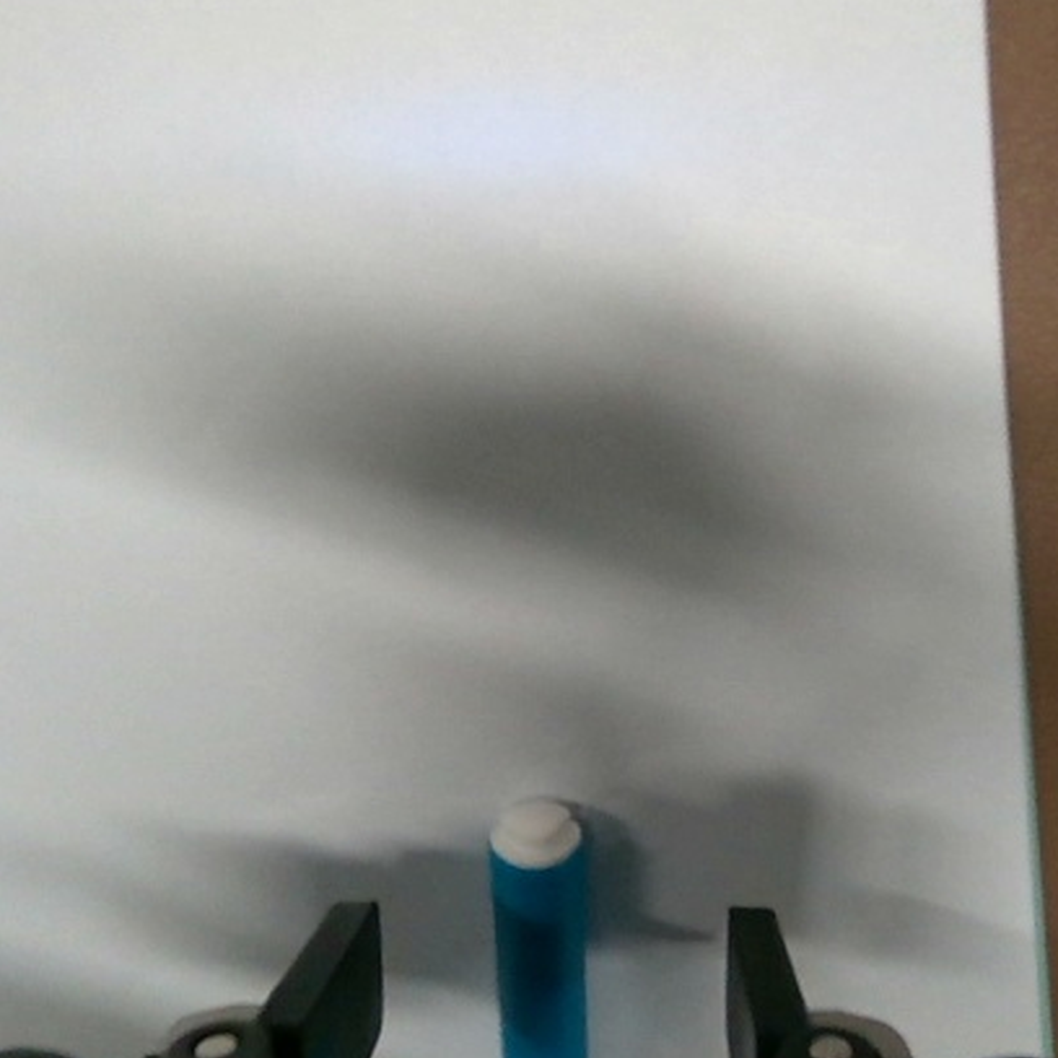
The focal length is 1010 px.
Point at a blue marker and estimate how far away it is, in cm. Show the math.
Location: (535, 857)
Edge pixels: (502, 1006), (585, 1005)
Apparent span = sqrt((585 - 502)^2 + (1006 - 1005)^2) = 83 px
Actual span: about 1.4 cm
Distance = focal length * actual span / apparent span = 1010 * 1.4 / 83 = 17.0 cm
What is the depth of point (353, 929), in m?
0.14
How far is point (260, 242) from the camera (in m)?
0.15
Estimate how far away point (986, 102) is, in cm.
14.3
